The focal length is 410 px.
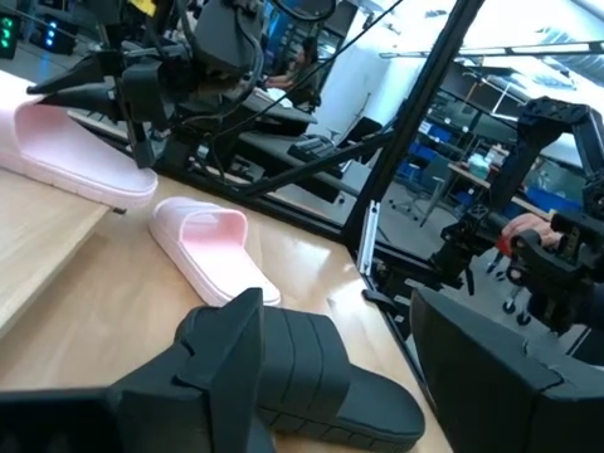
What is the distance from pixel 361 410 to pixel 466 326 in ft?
0.927

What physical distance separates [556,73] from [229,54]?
15.923 ft

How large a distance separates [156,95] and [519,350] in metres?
0.390

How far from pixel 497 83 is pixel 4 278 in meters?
4.947

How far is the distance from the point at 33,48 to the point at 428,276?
450.2 cm

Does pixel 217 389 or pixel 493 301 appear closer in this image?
pixel 217 389

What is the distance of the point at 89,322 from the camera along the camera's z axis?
0.327 metres

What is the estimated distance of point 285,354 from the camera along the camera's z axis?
28.3 centimetres

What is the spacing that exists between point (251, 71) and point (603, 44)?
15.190 feet

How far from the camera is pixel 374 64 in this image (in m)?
4.336

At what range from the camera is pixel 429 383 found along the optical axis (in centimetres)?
9.3

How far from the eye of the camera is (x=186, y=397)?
0.055m

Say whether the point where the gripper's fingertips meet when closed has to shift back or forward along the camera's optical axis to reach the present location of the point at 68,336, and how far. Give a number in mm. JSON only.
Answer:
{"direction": "forward", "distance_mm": 194}

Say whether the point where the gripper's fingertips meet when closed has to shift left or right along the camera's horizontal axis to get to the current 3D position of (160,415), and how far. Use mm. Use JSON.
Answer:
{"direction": "left", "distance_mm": 26}

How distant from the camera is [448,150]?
443.6cm

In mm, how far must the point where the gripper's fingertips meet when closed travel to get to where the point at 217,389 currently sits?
52

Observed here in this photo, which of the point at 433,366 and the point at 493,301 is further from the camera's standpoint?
the point at 493,301

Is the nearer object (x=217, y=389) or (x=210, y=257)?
(x=217, y=389)

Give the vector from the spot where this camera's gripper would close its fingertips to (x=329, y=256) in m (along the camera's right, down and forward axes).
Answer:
(0.038, 0.032, 0.613)

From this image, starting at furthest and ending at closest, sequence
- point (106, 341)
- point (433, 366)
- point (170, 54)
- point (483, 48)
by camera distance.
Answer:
1. point (483, 48)
2. point (170, 54)
3. point (106, 341)
4. point (433, 366)

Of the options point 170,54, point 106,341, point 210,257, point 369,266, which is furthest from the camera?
point 369,266

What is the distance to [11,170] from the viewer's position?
1.321 feet

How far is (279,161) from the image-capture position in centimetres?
111.4

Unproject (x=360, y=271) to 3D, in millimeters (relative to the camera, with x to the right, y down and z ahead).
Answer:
(101, 78, 709)

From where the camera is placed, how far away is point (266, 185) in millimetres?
811

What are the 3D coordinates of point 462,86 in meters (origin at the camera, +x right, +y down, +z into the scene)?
(1.751, -1.533, 4.447)

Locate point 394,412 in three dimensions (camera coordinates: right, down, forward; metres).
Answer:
(0.081, 0.162, 0.353)
